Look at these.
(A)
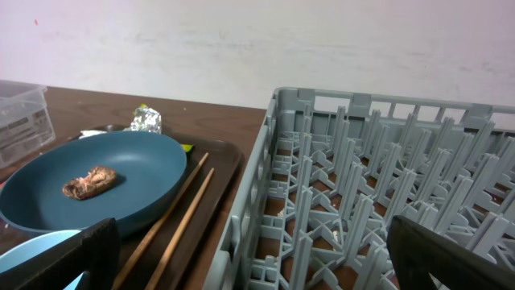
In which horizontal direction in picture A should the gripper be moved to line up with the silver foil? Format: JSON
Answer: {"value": "left"}
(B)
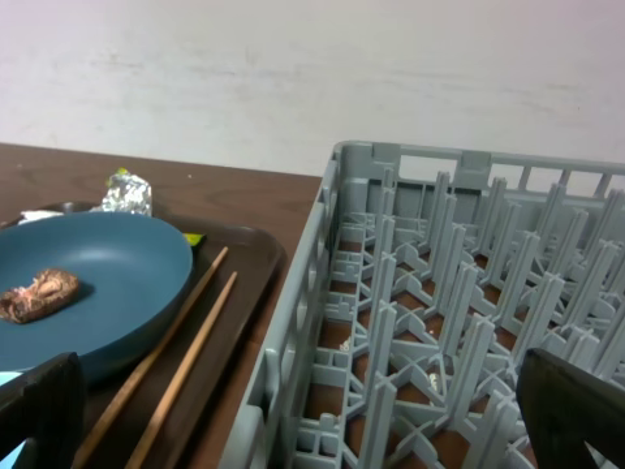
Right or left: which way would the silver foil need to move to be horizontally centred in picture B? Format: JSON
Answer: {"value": "right"}
